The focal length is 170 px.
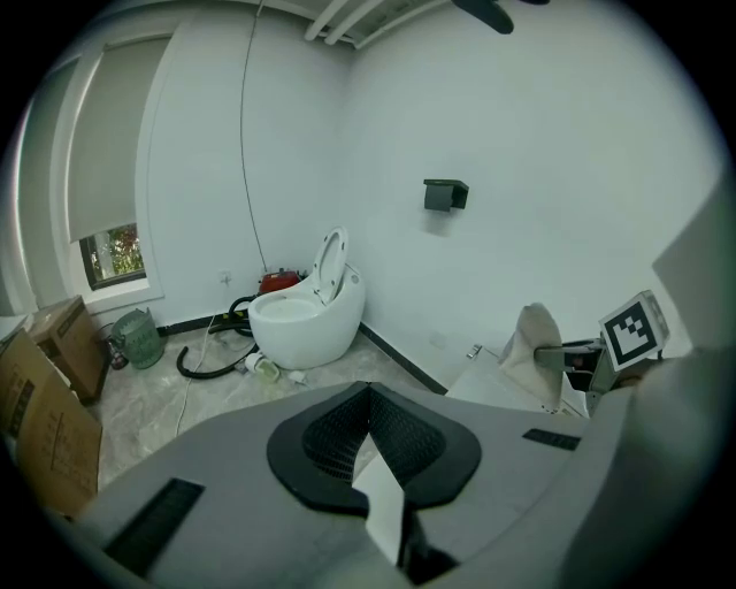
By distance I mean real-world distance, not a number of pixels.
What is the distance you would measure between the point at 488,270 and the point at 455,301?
0.215 m

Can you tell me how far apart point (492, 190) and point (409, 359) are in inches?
41.31

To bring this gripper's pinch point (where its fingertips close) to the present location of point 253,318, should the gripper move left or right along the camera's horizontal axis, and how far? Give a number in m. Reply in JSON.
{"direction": "left", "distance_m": 0.584}

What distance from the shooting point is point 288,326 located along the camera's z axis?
2.579 ft

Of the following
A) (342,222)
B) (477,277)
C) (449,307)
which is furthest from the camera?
(342,222)

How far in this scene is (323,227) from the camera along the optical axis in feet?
4.897

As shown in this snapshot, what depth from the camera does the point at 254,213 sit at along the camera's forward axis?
1.122m

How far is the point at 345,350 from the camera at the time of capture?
3.723ft

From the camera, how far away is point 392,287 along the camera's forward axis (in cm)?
110.6

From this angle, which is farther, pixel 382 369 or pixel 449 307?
pixel 382 369

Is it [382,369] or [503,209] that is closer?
[503,209]

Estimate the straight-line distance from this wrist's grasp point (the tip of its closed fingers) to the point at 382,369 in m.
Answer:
1.101

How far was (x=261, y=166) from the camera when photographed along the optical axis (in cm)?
99.8

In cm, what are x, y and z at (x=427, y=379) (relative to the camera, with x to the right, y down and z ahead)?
(36.6, 53.4, 99.2)

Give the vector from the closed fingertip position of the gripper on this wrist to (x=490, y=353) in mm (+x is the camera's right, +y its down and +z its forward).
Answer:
(345, 120, 318)

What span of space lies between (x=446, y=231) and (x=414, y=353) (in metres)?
0.750

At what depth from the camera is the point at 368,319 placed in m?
1.364

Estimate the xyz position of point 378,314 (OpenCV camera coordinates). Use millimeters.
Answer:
(75, 151, 1260)

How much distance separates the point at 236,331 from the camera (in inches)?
46.82

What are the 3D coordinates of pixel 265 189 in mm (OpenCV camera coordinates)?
(-792, -803, 1090)

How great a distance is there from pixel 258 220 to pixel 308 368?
1.167 m

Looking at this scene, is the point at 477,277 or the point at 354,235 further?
the point at 354,235

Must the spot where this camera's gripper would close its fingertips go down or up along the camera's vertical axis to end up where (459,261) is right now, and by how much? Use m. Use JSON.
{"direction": "up", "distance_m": 0.206}

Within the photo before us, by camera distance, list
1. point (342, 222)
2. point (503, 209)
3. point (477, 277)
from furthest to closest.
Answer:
point (342, 222) > point (477, 277) > point (503, 209)

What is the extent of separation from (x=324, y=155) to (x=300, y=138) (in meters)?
0.248

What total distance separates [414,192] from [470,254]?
0.453 metres

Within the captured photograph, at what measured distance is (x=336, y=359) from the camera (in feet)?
3.727
